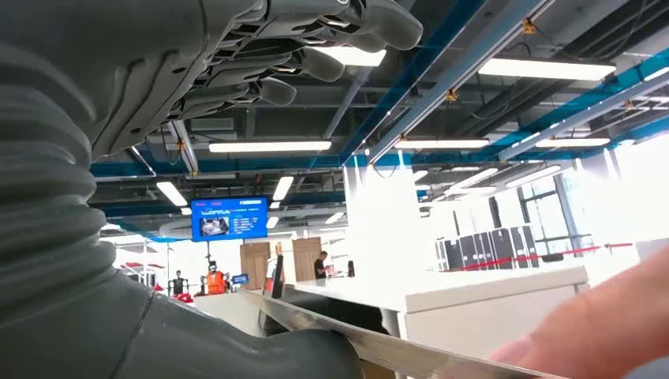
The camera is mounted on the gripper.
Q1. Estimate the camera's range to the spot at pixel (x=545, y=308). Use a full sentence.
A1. The range from the camera to the spot at pixel (x=545, y=308) is 30.1 centimetres.

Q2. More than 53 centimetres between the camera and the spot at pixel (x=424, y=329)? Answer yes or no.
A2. No

